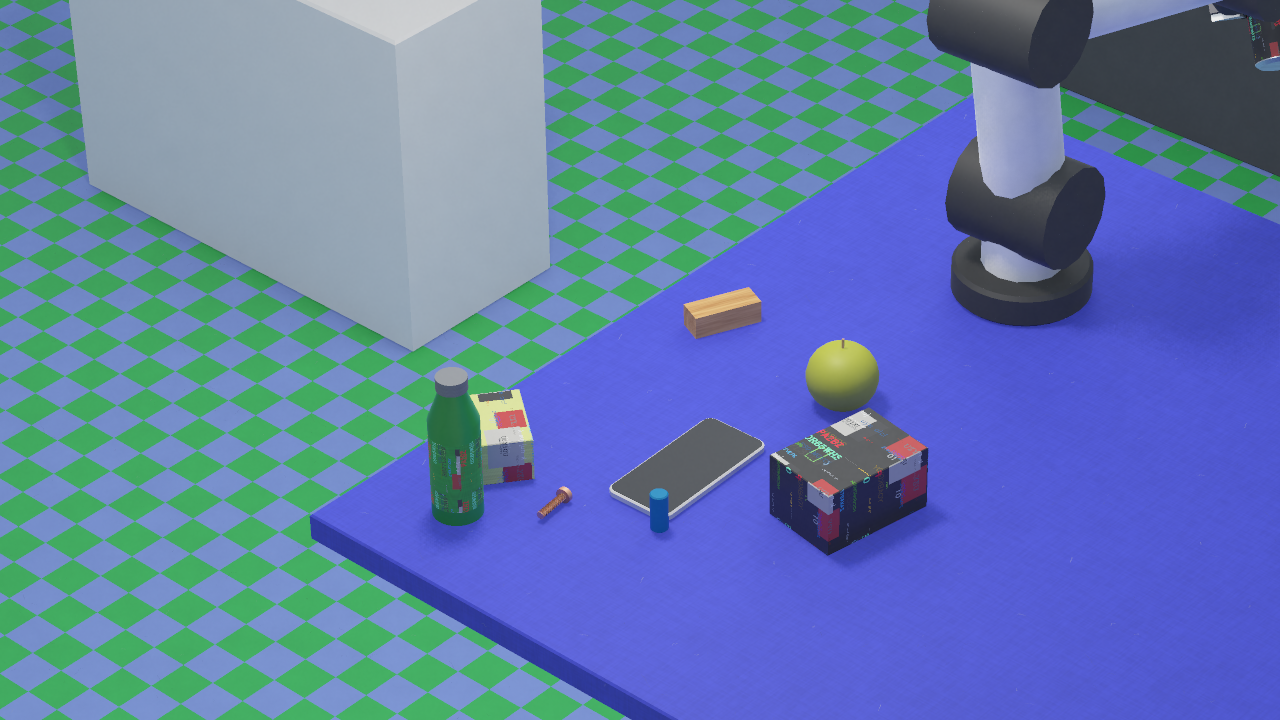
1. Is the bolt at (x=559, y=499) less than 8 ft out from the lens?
no
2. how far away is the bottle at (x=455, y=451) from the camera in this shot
Around 11.6 ft.
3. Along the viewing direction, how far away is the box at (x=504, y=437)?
Looks like 11.9 ft.
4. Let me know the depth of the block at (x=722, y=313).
It's roughly 12.6 ft from the lens.
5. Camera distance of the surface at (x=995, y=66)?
The camera is 12.0 ft from the surface at (x=995, y=66).
